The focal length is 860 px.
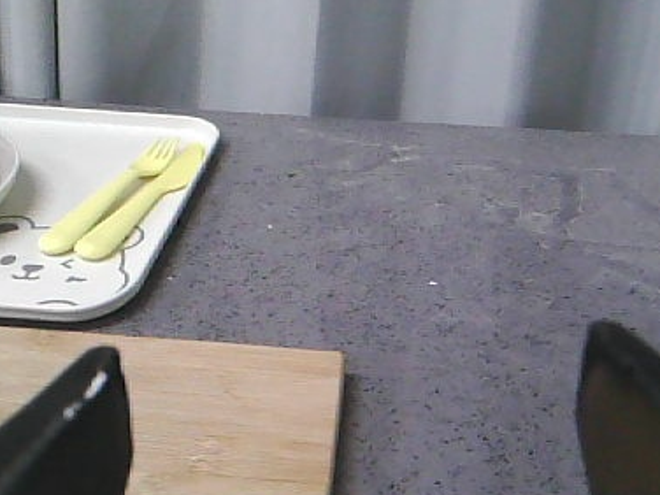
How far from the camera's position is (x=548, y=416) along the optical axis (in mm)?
419

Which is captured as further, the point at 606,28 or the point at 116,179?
the point at 606,28

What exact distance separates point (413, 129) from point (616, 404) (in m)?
0.628

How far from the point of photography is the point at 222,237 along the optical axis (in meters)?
0.554

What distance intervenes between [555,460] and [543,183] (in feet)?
0.932

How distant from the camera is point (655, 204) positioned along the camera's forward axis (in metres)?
0.611

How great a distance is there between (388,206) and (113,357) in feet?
1.617

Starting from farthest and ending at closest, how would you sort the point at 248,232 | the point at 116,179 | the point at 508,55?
the point at 508,55 > the point at 116,179 > the point at 248,232

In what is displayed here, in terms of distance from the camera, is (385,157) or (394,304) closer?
(394,304)

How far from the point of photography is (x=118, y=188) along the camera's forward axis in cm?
58.4

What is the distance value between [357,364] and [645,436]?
357mm

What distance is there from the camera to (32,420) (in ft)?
0.312

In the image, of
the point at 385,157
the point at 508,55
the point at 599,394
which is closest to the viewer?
the point at 599,394

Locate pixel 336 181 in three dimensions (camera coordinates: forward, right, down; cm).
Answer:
(62.9, 0.4, -4.8)

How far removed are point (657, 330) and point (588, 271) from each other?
6.3 centimetres

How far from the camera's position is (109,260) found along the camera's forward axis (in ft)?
1.709

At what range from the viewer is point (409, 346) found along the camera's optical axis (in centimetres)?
46.3

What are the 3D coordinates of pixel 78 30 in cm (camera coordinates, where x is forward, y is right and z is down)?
(72.7, -21.4, -18.4)

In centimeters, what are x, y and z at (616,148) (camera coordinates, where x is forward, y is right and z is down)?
(69.2, 23.2, -8.0)

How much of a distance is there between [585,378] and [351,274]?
1.336 feet

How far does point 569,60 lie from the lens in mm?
723

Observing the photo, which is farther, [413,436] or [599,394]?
[413,436]

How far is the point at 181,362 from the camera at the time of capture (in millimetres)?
418
